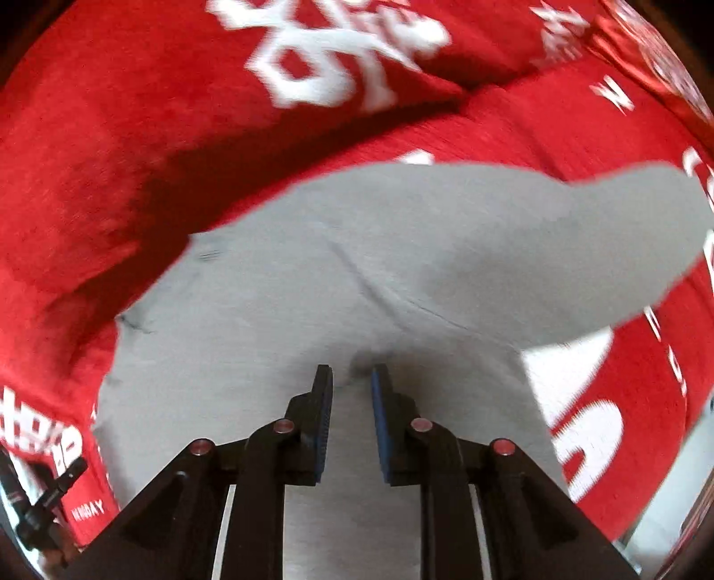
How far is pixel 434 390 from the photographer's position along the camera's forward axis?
0.146 m

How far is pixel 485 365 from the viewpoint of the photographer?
0.144m

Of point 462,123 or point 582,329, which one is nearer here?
point 582,329

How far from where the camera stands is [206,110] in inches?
5.35

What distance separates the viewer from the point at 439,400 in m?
0.143

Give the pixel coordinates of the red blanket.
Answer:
[112, 147]

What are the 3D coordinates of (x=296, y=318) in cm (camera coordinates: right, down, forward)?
(-3.6, 1.0, 17.9)

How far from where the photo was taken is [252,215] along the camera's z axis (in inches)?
8.51

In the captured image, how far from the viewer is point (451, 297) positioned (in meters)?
0.160

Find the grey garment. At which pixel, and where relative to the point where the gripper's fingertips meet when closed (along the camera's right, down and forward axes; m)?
(402, 250), offset (0.033, -0.071, 0.046)

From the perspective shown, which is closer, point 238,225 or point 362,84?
point 362,84

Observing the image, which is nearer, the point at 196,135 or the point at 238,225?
the point at 196,135

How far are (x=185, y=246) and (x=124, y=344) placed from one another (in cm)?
14.2

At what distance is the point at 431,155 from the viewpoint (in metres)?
0.211

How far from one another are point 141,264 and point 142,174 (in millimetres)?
111

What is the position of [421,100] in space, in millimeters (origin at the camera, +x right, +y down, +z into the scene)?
(68, -195, 204)

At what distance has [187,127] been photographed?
139mm

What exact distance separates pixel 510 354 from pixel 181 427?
0.251 metres

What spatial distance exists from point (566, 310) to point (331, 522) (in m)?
0.207
